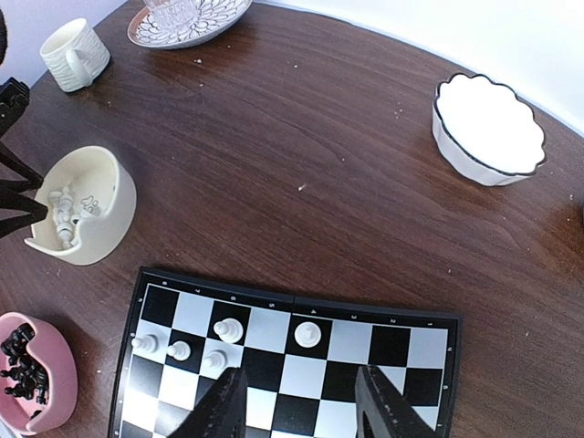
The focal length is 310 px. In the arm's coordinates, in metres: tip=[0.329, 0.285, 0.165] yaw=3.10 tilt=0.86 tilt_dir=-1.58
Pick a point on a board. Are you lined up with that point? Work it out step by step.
Board: pixel (301, 391)
Where the gripper would land if lowered straight down: (310, 366)
Gap right in the picture ≈ -0.007 m
Gap up in the picture ≈ -0.019 m
Picture right, in the arm's axes = (cos(yaw), sin(yaw)) = (cos(3.10), sin(3.10)) = (-0.999, 0.042)
Picture up, in the arm's axes = (-sin(yaw), cos(yaw)) = (-0.042, -0.999)
Move = gap right × picture right + gap up × picture up = -0.007 × (-0.999, 0.042) + (-0.019) × (-0.042, -0.999) = (0.008, 0.019) m
New position = tip + move = (0.329, 0.285) + (0.008, 0.019) = (0.337, 0.304) m
Distance to move = √(0.008² + 0.019²) = 0.021 m
Lined up (within 0.02 m)? 0.021 ≥ 0.02, so no
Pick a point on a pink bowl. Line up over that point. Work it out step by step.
Pink bowl: pixel (47, 347)
Where the gripper would land if lowered straight down: (310, 366)
Gap right in the picture ≈ -0.238 m
Gap up in the picture ≈ -0.008 m (as if seen from straight overhead; perspective puts the point's pixel above the landing spot)
Picture right, in the arm's axes = (cos(yaw), sin(yaw)) = (cos(3.10), sin(3.10)) = (-0.999, 0.042)
Picture up, in the arm's axes = (-sin(yaw), cos(yaw)) = (-0.042, -0.999)
Move = gap right × picture right + gap up × picture up = -0.238 × (-0.999, 0.042) + (-0.008) × (-0.042, -0.999) = (0.238, -0.002) m
New position = tip + move = (0.329, 0.285) + (0.238, -0.002) = (0.567, 0.283) m
Distance to move = √(0.238² + (-0.002)²) = 0.238 m
Already lined up (within 0.02 m)? 0.238 ≥ 0.02, so no
